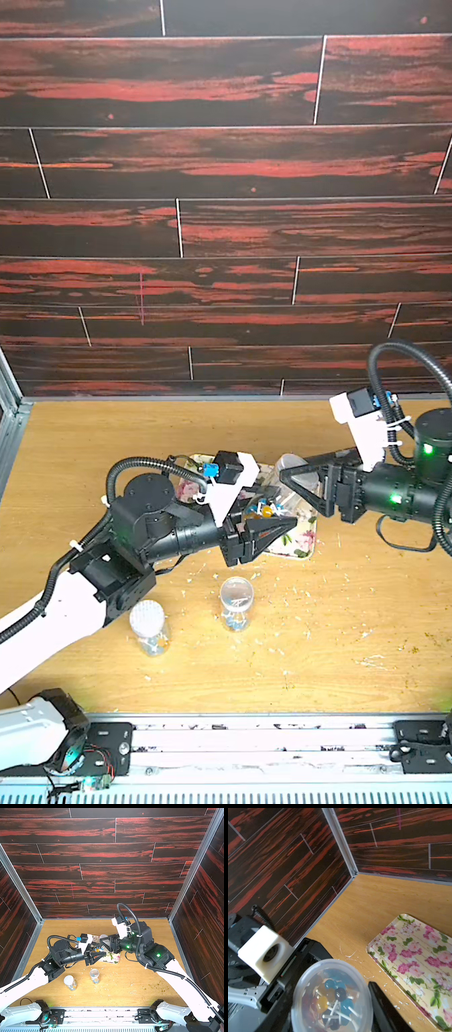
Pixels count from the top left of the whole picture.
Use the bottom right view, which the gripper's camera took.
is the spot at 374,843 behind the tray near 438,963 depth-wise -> yes
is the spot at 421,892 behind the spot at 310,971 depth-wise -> yes
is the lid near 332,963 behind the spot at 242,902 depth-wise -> no
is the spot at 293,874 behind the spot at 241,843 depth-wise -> yes
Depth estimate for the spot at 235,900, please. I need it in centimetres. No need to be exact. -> 52 centimetres
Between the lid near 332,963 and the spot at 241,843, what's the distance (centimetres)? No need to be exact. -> 64 centimetres
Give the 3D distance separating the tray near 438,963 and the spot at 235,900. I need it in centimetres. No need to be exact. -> 80 centimetres
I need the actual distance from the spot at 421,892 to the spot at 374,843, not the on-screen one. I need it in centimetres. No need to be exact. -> 31 centimetres
